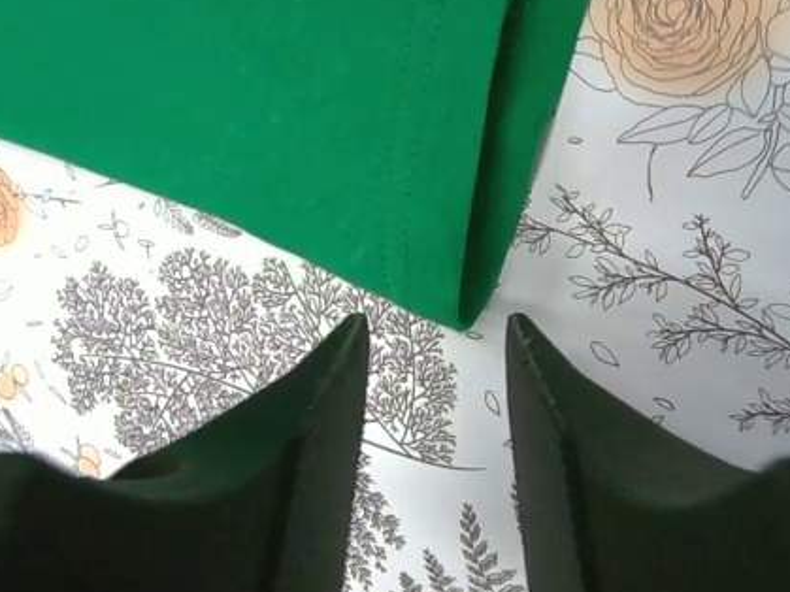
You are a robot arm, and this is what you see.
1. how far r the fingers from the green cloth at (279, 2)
The gap is 9.5 cm.
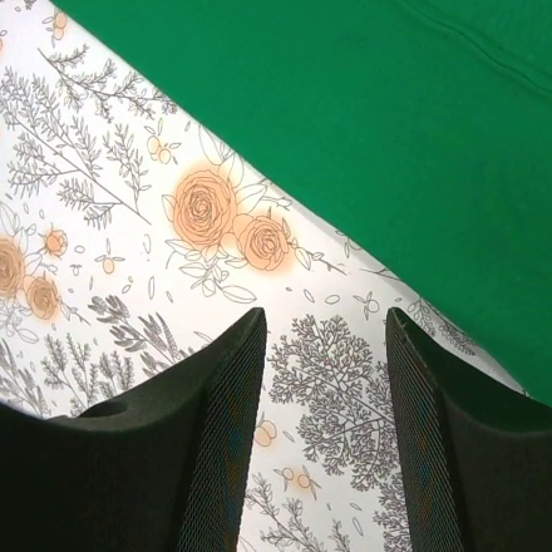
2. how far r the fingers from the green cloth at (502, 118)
The gap is 10.4 cm.
